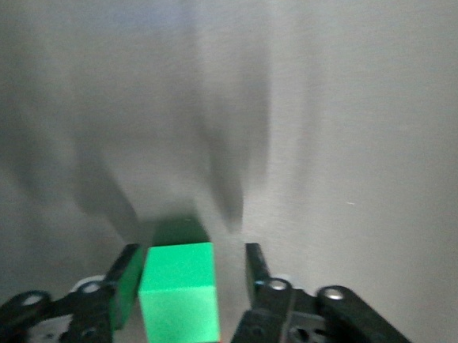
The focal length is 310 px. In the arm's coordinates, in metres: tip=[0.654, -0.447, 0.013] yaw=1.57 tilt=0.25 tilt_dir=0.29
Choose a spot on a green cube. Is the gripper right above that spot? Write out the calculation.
Green cube: pixel (179, 291)
Going straight down, the gripper lands at: (193, 272)
Error right in the picture ~ -0.006 m
Error up in the picture ~ 0.016 m, ignoring height (the point only appears below the landing spot because of the viewpoint)
Picture right, in the arm's axes = (cos(yaw), sin(yaw)) = (cos(1.57), sin(1.57)) = (0.001, 1.000)
Picture up, in the arm's axes = (-sin(yaw), cos(yaw)) = (-1.000, 0.001)
Move = error right * picture right + error up * picture up = -0.006 * (0.001, 1.000) + 0.016 * (-1.000, 0.001) = (-0.016, -0.006) m
New position = tip + move = (0.654, -0.447) + (-0.016, -0.006) = (0.638, -0.453) m
Length of the move = sqrt((-0.016)**2 + (-0.006)**2) = 0.017 m
Lined up (within 0.02 m)? 0.017 < 0.02, so yes
